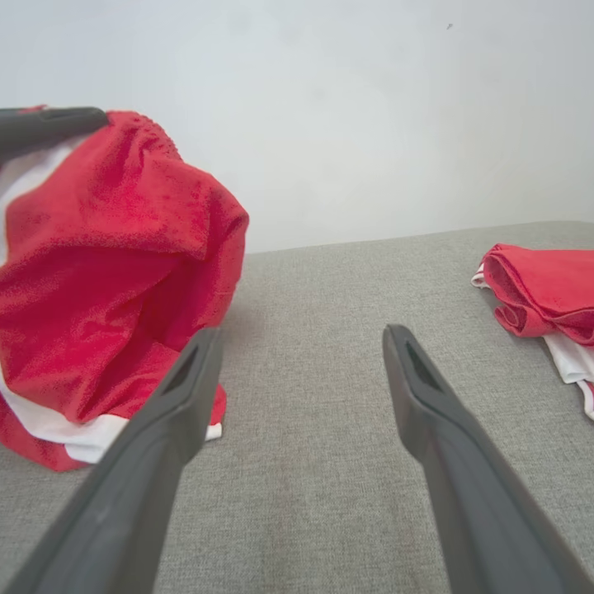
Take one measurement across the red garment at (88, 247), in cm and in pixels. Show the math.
Real size ≈ 17.8 cm
Opposite edges: (22, 455), (132, 113)
Apparent size = √((132 - 22)² + (455 - 113)²) = 359 px
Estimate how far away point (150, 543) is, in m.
0.063
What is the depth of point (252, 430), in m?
0.208
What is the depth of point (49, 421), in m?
0.189
